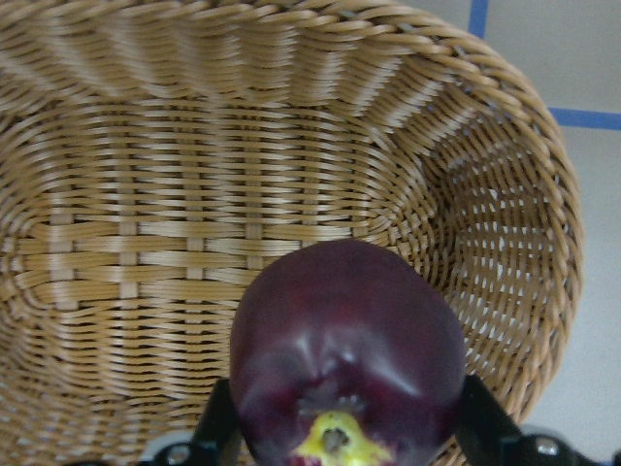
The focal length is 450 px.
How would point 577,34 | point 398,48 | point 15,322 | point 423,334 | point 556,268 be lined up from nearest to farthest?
point 423,334 < point 398,48 < point 556,268 < point 15,322 < point 577,34

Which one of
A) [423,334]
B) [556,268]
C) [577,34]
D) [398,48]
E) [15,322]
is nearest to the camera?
[423,334]

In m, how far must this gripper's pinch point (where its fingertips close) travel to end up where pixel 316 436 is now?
0.048

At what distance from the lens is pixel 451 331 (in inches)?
5.23

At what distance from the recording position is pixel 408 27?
18.2 centimetres

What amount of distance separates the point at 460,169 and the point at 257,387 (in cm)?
17.5

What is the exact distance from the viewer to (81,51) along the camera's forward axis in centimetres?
19.5

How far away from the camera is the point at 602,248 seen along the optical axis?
11.32 inches

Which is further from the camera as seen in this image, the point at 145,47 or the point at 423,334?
the point at 145,47

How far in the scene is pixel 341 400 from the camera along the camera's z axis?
114 mm

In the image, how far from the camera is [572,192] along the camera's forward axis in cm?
20.4

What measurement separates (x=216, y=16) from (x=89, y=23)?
51mm

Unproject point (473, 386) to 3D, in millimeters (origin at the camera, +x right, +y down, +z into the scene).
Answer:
(48, 46, 136)

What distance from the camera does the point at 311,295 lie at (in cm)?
12.5

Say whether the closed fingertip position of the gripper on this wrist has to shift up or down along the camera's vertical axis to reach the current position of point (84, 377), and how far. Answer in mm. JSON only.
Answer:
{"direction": "down", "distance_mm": 21}

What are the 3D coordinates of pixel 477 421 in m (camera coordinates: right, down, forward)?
(0.044, 0.050, 0.119)

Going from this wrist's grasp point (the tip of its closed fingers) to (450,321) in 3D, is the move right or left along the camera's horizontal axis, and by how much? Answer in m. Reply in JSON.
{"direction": "right", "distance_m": 0.030}

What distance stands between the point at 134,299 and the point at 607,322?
0.298 metres

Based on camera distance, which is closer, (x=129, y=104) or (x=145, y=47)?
(x=145, y=47)

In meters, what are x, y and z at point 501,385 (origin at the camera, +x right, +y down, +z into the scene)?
(0.095, 0.077, 0.228)

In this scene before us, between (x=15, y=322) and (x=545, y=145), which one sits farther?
(x=15, y=322)

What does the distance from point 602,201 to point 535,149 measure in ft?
0.384

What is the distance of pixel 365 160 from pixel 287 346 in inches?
6.13

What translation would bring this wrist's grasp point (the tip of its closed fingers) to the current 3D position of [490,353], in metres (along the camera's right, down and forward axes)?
(0.083, 0.006, 0.079)

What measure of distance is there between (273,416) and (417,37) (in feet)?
0.498

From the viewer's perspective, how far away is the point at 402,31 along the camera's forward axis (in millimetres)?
184

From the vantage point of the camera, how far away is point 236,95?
23.3 centimetres
